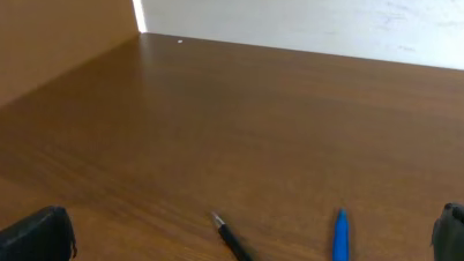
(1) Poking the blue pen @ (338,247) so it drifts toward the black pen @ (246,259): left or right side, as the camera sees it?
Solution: right
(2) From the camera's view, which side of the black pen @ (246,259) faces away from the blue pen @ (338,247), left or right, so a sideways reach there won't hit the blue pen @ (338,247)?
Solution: left
